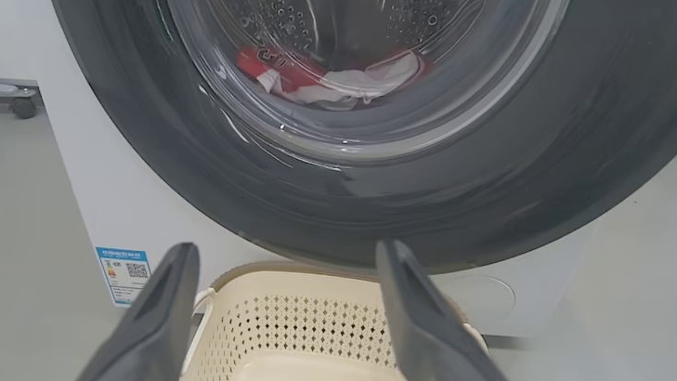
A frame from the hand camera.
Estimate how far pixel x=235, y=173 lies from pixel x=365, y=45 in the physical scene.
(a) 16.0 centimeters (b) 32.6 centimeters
a
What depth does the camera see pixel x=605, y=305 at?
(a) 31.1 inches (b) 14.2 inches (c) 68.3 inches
a
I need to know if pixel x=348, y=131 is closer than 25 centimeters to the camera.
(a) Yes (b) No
b
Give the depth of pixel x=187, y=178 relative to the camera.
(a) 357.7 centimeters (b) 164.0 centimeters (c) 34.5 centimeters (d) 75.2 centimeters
c
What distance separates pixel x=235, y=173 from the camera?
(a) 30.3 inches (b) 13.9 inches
b
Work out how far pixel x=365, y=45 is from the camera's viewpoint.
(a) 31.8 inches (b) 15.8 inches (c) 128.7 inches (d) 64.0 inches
b
